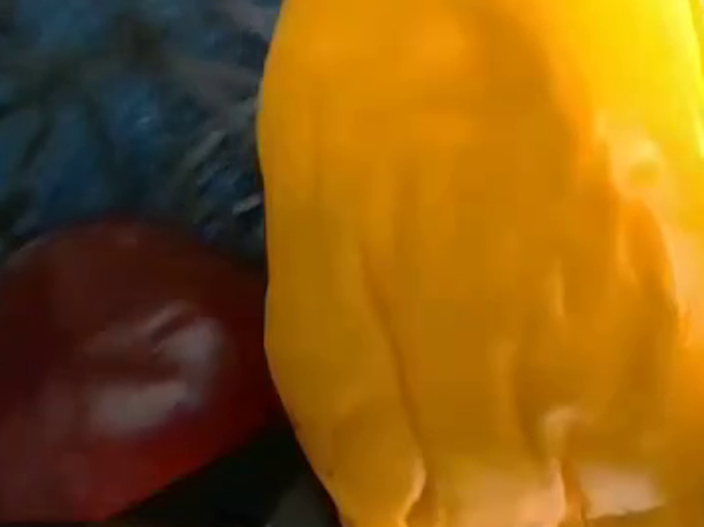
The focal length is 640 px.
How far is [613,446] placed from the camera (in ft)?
0.205

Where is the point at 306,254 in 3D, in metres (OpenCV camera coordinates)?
(-0.004, -0.001, 0.071)

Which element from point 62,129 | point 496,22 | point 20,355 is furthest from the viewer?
point 62,129

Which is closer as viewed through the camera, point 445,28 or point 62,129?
point 445,28

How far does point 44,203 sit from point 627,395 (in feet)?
0.516

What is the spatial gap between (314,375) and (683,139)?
0.150 ft

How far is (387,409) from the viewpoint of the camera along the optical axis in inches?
2.64

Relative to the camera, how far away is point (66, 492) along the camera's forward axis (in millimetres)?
111

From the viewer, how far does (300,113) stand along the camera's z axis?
0.070 metres

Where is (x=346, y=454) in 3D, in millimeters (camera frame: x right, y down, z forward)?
(0, 21, 72)

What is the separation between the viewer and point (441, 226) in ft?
0.209

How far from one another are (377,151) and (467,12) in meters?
0.016

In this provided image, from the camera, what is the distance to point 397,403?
67 mm

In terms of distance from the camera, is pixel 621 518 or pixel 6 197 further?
pixel 6 197

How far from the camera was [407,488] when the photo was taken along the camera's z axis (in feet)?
0.220

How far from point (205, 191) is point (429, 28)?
122mm

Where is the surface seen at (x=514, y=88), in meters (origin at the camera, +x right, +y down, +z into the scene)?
(0.016, -0.017, 0.060)

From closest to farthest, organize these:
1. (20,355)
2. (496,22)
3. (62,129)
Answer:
(496,22) < (20,355) < (62,129)

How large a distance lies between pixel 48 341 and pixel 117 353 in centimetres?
1.6

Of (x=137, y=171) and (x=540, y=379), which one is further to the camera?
(x=137, y=171)

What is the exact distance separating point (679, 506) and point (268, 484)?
1.72 inches

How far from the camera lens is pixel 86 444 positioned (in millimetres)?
110

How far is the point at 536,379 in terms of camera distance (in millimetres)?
62
